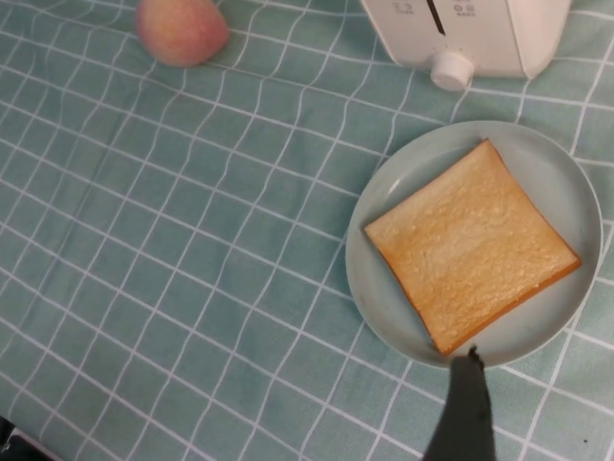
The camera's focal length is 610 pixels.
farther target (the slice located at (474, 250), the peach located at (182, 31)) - The peach.
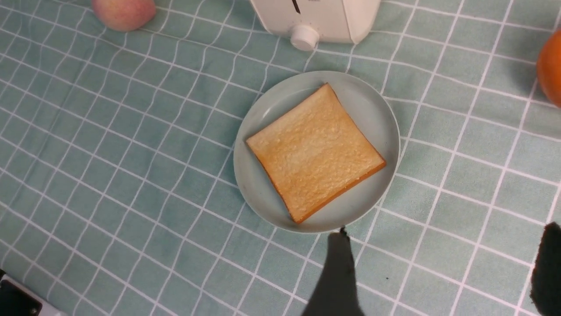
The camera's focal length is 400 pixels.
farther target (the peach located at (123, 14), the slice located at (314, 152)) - The peach.
